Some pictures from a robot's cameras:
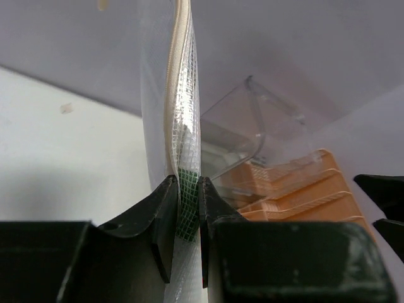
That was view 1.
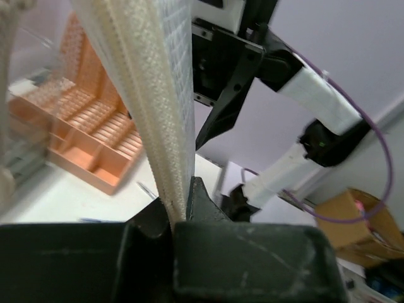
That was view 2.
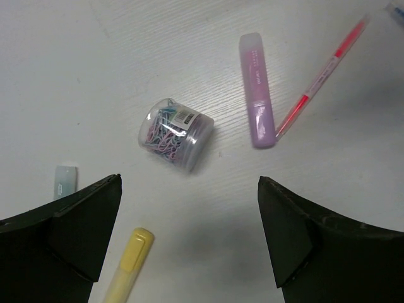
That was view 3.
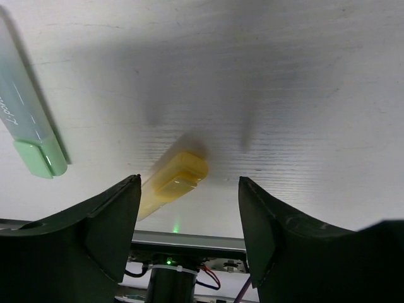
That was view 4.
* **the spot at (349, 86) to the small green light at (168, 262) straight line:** 0.299 meters
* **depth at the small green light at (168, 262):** 0.325 meters
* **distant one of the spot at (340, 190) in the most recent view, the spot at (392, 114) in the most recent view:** The spot at (340, 190) in the most recent view
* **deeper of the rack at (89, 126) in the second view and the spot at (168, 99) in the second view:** The rack at (89, 126) in the second view
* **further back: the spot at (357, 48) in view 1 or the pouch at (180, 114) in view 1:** The spot at (357, 48) in view 1
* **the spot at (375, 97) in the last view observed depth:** 0.103 meters
